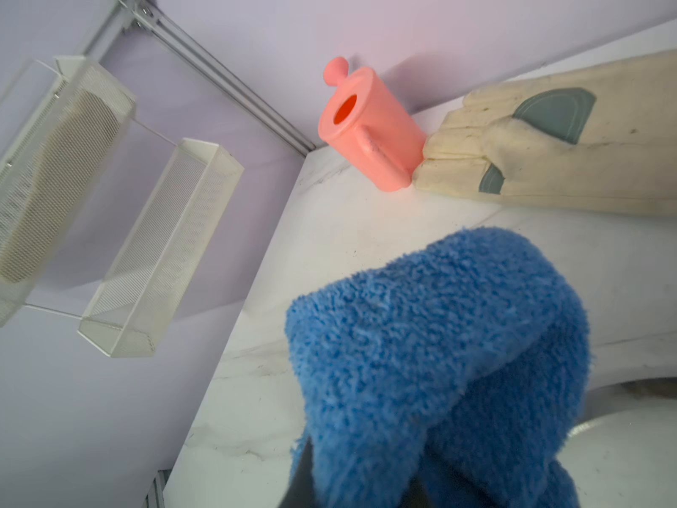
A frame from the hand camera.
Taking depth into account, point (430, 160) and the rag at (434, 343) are 31.6 cm apart.
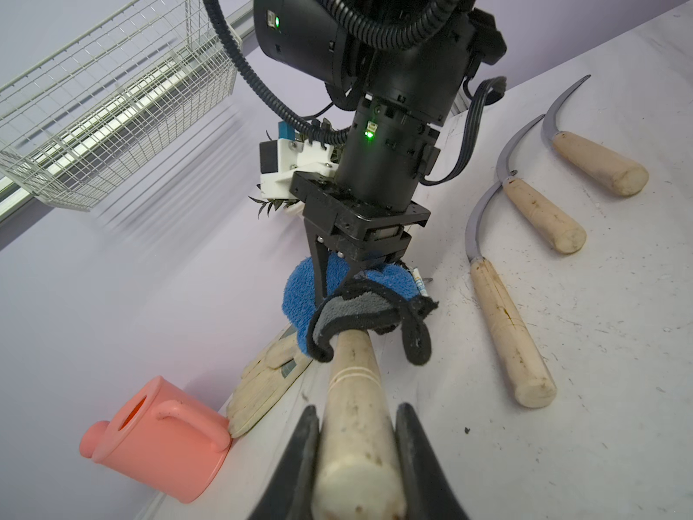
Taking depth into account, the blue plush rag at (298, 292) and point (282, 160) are 10.4 cm apart.
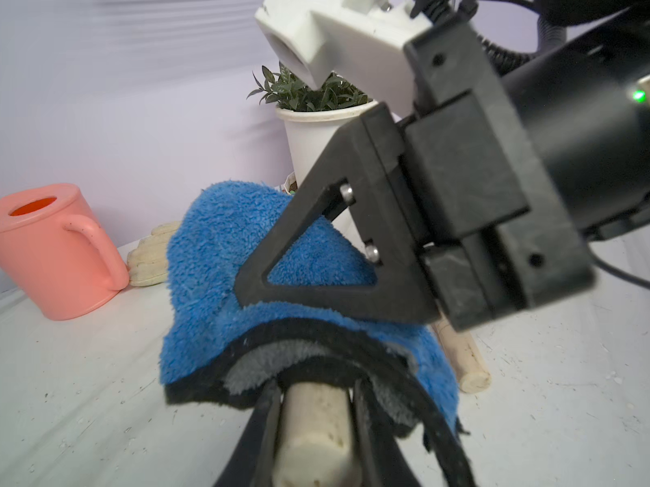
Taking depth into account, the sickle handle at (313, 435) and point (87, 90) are 48.5 cm apart.
